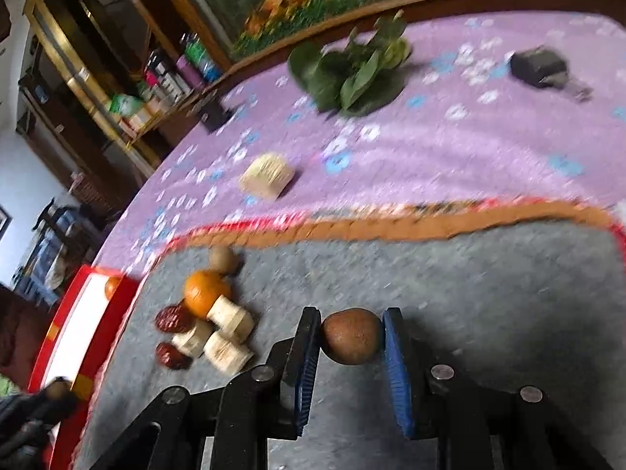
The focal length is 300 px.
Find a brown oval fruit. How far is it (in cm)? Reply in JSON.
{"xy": [352, 336], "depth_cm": 11.0}
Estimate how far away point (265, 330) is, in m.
0.16
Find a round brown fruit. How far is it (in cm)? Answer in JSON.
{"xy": [223, 259], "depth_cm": 19.3}
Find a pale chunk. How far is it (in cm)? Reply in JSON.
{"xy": [267, 175], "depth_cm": 23.5}
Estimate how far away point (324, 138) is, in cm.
28.3
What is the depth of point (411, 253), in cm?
15.4
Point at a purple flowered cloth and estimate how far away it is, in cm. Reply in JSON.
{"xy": [488, 148], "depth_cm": 18.3}
